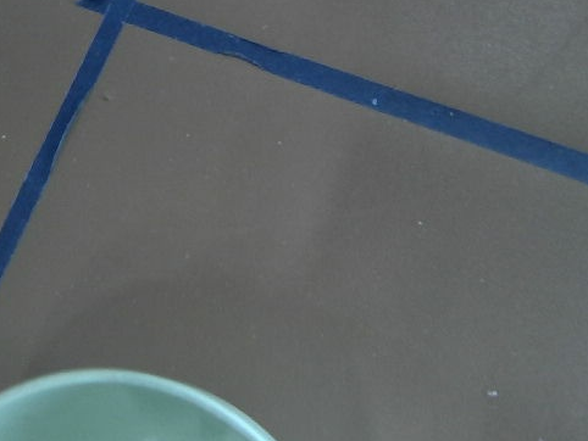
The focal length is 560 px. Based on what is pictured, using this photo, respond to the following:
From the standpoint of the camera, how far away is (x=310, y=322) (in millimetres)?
190

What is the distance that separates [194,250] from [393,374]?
0.259ft

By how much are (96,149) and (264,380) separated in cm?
10.4

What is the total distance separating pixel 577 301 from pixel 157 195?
0.475 ft

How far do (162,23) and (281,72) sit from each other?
51 millimetres

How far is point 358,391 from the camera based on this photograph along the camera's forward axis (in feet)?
0.608

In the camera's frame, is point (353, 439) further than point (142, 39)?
No

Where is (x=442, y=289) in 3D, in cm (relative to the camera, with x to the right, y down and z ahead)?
(4.8, 2.2, 18.6)

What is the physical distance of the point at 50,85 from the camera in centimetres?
21.4

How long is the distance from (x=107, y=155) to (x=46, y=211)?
31 mm

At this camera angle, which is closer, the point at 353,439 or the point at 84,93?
the point at 353,439

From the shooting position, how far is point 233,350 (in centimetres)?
19.2

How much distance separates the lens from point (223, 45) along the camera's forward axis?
20.7 cm

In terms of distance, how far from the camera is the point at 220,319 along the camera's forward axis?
194mm

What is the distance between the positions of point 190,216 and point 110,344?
2.06 inches

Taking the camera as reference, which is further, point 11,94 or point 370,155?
point 11,94

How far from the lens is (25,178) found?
0.690ft

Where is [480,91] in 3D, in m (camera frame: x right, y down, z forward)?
(0.064, -0.044, 0.194)

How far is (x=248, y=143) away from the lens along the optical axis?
0.201 m

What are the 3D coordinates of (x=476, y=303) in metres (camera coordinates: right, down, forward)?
(0.059, 0.027, 0.185)

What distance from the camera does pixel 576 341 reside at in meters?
0.180
